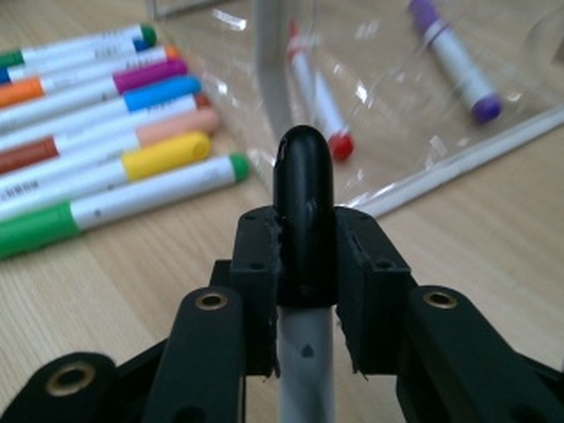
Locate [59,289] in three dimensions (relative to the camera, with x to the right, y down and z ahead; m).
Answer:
(-0.102, 0.036, 0.171)

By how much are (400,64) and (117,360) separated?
25.2 cm

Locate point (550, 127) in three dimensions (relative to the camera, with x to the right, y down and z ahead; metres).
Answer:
(0.160, -0.050, 0.231)

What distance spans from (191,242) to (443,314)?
142 mm

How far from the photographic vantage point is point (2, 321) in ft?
0.532

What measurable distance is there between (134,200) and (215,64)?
0.435ft

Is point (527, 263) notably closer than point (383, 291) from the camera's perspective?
No

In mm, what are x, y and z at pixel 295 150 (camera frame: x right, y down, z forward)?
(4, -17, 105)

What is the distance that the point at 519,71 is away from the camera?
26.8cm

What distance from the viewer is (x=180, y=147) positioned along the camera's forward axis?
0.203 meters

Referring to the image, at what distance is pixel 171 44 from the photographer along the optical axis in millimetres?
284

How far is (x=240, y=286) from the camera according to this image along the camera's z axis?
73mm

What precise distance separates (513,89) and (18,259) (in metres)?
0.308

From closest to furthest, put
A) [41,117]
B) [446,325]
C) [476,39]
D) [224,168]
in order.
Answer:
[446,325]
[224,168]
[41,117]
[476,39]

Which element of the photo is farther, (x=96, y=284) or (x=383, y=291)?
(x=96, y=284)

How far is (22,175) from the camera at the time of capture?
19.2cm

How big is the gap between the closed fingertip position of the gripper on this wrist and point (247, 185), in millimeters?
100

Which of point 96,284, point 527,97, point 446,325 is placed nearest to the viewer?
point 446,325

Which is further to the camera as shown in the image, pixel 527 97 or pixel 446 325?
pixel 527 97

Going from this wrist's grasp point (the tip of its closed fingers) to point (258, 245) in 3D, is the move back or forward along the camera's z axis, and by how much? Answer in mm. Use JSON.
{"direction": "back", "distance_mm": 30}

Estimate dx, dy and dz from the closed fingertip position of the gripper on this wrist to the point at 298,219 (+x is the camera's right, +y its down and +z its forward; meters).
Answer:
(-0.002, -0.005, -0.018)

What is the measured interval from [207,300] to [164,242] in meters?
0.125

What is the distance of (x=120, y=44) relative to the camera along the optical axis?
0.260m

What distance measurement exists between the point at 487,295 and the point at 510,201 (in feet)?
0.193

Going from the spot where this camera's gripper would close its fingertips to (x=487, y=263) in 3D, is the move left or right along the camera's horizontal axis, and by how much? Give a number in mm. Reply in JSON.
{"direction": "right", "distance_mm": 90}

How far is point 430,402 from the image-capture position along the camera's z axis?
0.063 metres

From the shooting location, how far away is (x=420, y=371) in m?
0.067
